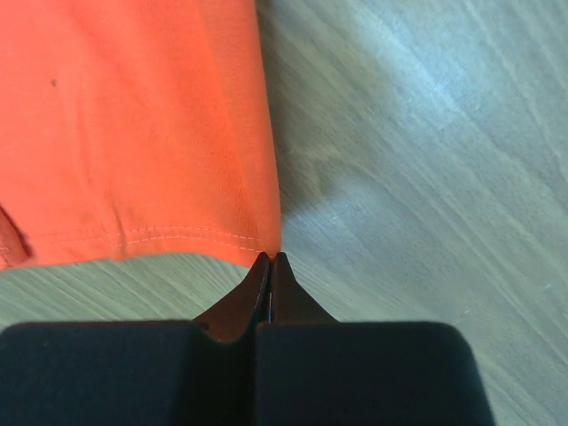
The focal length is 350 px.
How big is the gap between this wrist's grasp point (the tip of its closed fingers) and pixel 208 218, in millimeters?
46

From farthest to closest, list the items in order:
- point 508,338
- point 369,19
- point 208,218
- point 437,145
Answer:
point 508,338 → point 208,218 → point 437,145 → point 369,19

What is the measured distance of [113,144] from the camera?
0.16 meters

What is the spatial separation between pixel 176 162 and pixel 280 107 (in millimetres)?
55

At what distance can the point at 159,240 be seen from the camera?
0.18 metres

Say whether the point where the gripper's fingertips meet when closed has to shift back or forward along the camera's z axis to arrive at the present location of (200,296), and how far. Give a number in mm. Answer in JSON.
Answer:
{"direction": "forward", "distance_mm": 55}

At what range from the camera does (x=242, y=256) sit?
183 millimetres

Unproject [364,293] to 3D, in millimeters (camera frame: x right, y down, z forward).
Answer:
(43, 42, 191)

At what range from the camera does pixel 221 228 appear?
0.18m

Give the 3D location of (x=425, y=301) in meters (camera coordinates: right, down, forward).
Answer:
(0.076, 0.046, 0.189)

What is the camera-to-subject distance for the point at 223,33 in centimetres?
13.0

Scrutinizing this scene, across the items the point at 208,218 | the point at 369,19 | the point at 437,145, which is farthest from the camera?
the point at 208,218

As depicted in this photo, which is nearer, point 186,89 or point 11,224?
point 186,89

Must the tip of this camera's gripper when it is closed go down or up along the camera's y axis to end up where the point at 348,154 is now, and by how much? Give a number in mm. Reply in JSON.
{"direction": "up", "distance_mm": 46}

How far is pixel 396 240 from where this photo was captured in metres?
0.17

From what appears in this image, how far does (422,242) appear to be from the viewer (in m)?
0.17

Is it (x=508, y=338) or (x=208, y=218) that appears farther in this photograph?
(x=508, y=338)

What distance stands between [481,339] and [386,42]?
17.0cm

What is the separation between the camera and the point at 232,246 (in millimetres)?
181

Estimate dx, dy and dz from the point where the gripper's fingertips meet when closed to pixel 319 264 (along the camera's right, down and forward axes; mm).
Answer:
(23, 7, 35)

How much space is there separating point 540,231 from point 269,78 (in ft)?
0.46

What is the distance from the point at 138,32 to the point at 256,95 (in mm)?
51

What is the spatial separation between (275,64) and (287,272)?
8.1 centimetres

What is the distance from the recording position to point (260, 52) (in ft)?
0.43

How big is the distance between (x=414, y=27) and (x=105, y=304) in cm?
22.1

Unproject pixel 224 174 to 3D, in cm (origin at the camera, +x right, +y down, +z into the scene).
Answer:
(-2.8, -1.9, 16.1)
